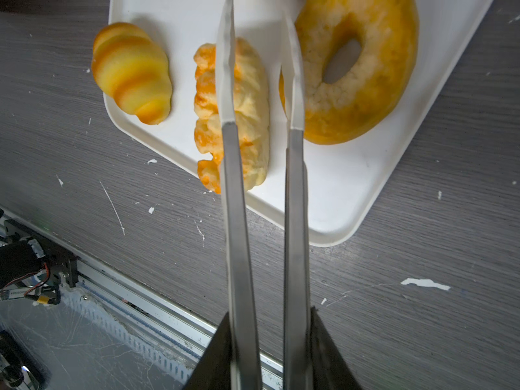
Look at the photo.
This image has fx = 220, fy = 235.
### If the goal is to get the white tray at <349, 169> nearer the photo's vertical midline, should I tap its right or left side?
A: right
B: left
A

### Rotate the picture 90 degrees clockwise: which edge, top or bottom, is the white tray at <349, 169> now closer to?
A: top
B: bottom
B

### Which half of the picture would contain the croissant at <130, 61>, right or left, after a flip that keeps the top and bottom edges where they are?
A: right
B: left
A

